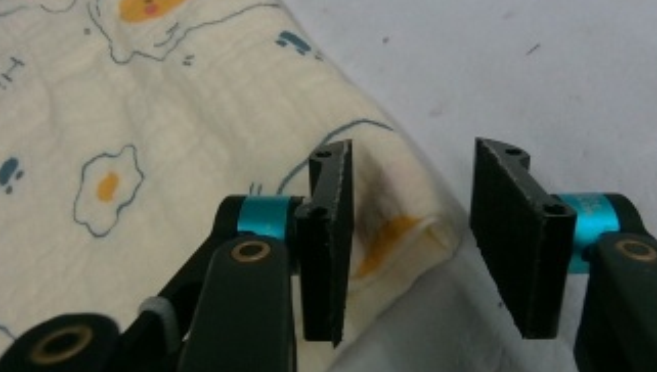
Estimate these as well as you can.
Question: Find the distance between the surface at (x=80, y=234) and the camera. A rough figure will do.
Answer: 142 millimeters or so.

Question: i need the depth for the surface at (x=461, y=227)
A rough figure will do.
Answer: It's 107 millimeters away.

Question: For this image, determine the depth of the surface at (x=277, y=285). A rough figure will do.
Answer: Estimated at 63 millimeters.

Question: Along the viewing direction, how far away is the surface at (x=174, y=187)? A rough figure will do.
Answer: That's 132 millimeters.

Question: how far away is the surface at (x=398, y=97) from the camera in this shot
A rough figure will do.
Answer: Somewhere near 127 millimeters.

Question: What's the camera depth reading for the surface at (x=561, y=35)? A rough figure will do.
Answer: Close to 116 millimeters.

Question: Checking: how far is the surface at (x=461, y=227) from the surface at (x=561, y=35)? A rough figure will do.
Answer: Somewhere around 62 millimeters.

